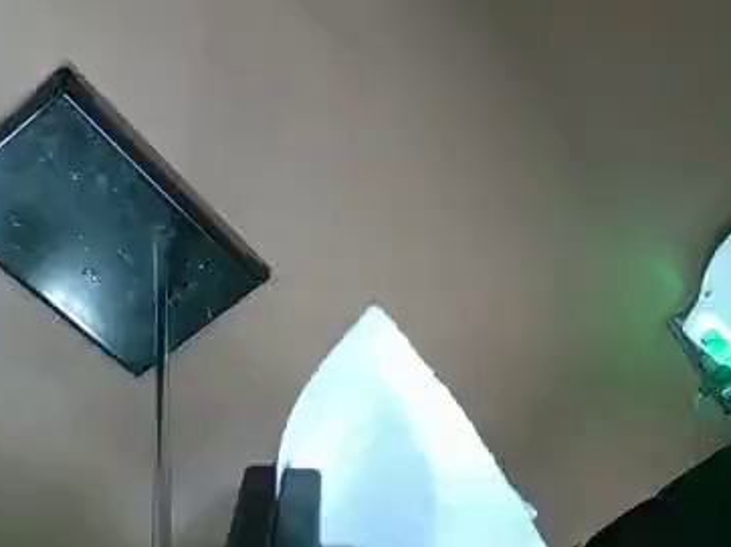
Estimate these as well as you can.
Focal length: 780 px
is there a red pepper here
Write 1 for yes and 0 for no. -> 0
